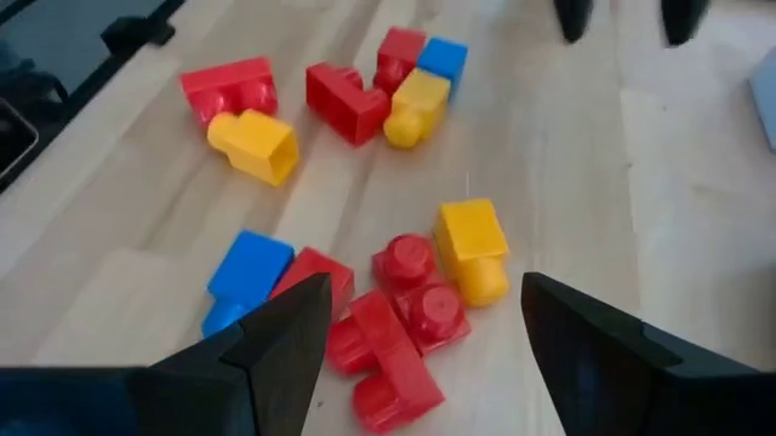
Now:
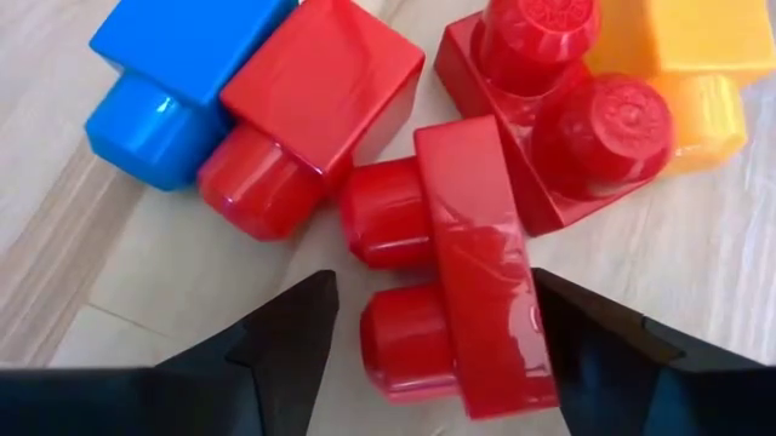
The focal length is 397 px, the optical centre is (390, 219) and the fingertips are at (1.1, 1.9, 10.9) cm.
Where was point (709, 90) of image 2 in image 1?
[483, 264]
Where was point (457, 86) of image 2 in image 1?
[380, 276]
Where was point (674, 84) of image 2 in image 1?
[467, 263]
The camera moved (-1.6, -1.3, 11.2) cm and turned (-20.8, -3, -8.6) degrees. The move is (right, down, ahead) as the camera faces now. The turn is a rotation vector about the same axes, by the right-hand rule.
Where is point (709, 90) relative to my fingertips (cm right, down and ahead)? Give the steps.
Same point in image 1: (483, 264)
Lens distortion: small
With the camera's turn undone = (483, 264) rotated by (20.8, 3, 8.6) degrees = (510, 134)
Shift in x = 510 - 709 = -199 px
Pixels from centre = 510 - 390 = 120 px
Depth = (focal length · move right - pixels from centre · move ahead) / shift = (397 · (-1.6) - 120 · 11.2) / (-199) = (-635.2 - 1344) / (-199) = -1979.2 / (-199) = 9.9 cm
Right of the camera = (x - centre x) · depth / focal length = (709 - 390) · 9.9 / 397 = 8.0 cm
Down from the camera = (y - centre y) · depth / focal length = (90 - 219) · 9.9 / 397 = -3.2 cm
From the fingertips = (right, down, depth) - fingertips = (8.0, -3.2, 9.9) - (1.1, 1.9, 10.9) = (6.9, -5.1, -1.0) cm
Would closing now pinch that exact spot? no
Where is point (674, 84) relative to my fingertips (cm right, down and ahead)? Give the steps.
Same point in image 1: (467, 263)
Lens distortion: small
With the camera's turn undone = (467, 263) rotated by (20.8, 3, 8.6) degrees = (494, 130)
Shift in x = 494 - 674 = -180 px
Pixels from centre = 494 - 390 = 104 px
Depth = (focal length · move right - pixels from centre · move ahead) / shift = (397 · (-1.6) - 104 · 11.2) / (-180) = (-635.2 - 1164.8) / (-180) = -1800 / (-180) = 10.0 cm
Right of the camera ≈ 7.3 cm
Down from the camera ≈ -3.5 cm
From the fingertips = (right, down, depth) - fingertips = (7.3, -3.5, 10.0) - (1.1, 1.9, 10.9) = (6.2, -5.4, -0.9) cm
Would closing now pinch that exact spot? no
